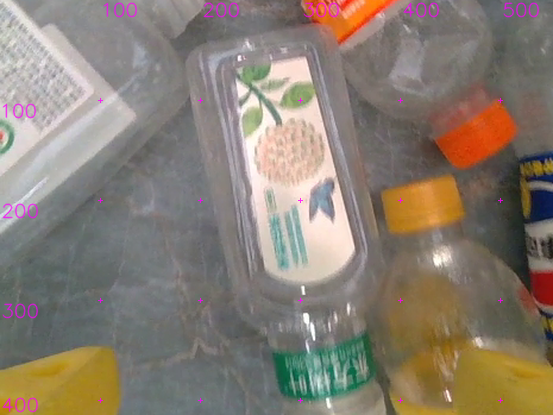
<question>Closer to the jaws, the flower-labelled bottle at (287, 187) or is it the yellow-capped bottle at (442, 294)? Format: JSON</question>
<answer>{"result": "flower-labelled bottle"}</answer>
